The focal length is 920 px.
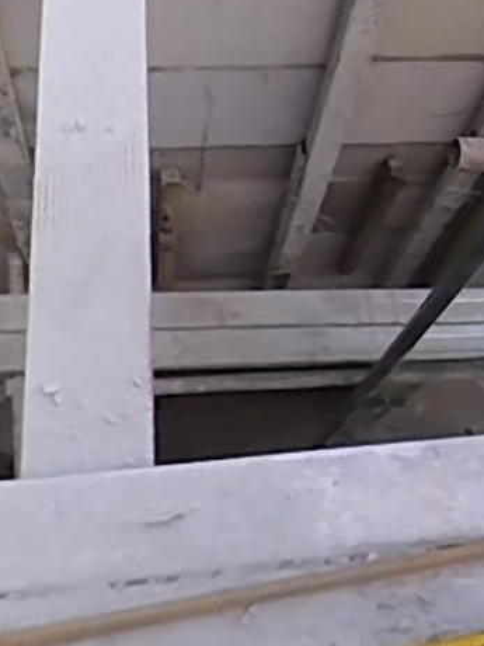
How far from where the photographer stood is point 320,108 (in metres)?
2.110

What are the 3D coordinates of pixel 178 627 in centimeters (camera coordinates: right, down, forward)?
(-4.3, 20.5, 68.0)

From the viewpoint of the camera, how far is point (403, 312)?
9.133 ft

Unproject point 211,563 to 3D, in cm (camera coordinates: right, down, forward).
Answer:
(-2.1, 16.8, 69.7)

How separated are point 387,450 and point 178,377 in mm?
2060

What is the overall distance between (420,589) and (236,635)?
0.449 ft

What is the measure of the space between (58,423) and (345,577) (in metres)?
0.252

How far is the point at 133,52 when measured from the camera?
0.875m

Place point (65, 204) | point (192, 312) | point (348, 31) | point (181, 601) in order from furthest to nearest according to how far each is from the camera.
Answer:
point (192, 312), point (348, 31), point (65, 204), point (181, 601)

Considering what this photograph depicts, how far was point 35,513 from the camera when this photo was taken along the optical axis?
69.6 cm

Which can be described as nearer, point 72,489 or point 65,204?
point 72,489

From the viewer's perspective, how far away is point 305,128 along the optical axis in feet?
7.271

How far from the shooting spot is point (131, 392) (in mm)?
776

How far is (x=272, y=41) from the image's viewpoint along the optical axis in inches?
72.03

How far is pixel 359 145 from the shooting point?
236.1 cm

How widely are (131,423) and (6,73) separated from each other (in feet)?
4.189

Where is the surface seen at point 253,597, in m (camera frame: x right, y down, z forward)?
(0.009, 0.190, 0.693)

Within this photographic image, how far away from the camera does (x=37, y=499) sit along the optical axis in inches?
27.46

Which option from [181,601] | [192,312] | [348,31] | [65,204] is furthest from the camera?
[192,312]

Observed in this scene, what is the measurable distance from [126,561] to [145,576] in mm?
17

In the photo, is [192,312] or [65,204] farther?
[192,312]

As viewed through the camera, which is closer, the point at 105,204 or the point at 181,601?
the point at 181,601

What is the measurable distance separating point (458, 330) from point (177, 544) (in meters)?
2.142
